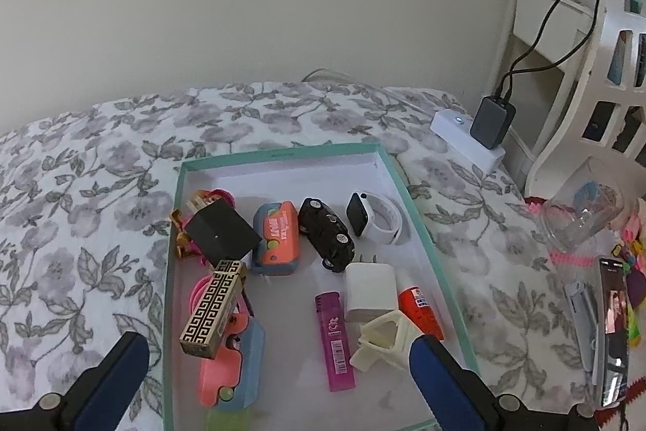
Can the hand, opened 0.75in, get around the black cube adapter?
No
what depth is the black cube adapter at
The camera is 9.7in from the black cube adapter.
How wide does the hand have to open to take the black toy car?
Roughly 1.4in.
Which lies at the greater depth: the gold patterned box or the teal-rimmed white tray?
It's the teal-rimmed white tray.
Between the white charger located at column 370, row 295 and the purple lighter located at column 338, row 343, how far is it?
That's roughly 1.8in.
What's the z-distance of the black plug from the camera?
It's roughly 12.7in from the lens.
